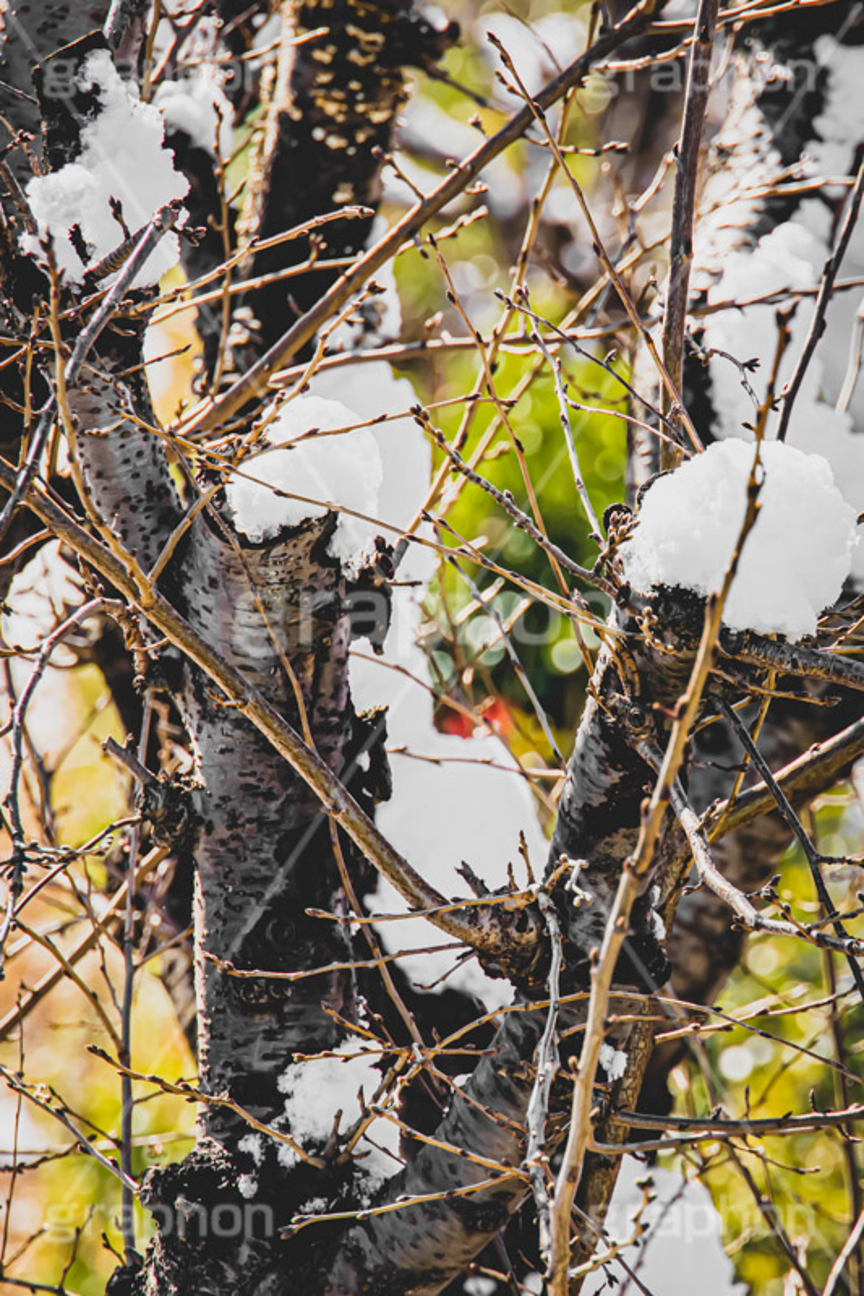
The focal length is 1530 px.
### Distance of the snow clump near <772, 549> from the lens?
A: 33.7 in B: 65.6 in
A

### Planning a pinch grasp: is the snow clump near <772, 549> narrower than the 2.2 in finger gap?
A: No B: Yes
A

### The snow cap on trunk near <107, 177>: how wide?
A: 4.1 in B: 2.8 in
A

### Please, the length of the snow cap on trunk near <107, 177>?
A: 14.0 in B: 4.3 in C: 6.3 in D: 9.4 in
C

